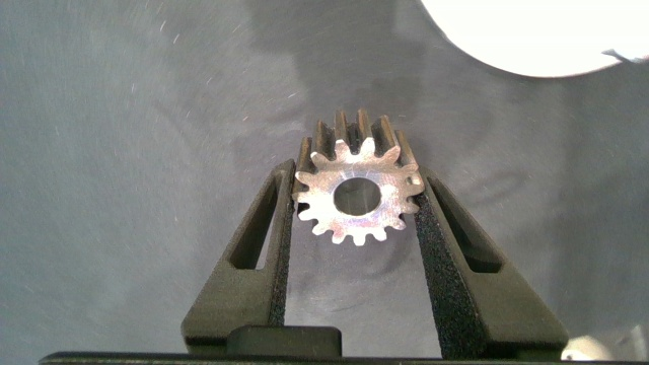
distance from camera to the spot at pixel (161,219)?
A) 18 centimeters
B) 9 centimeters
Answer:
A
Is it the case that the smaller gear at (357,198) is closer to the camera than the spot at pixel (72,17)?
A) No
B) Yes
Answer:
B
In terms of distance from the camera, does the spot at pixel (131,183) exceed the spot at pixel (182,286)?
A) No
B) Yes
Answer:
A
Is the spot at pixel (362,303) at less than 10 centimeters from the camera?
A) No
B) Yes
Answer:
A
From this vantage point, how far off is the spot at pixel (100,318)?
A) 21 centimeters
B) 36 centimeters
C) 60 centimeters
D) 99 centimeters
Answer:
A
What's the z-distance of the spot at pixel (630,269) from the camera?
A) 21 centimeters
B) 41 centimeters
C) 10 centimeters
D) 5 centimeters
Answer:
A
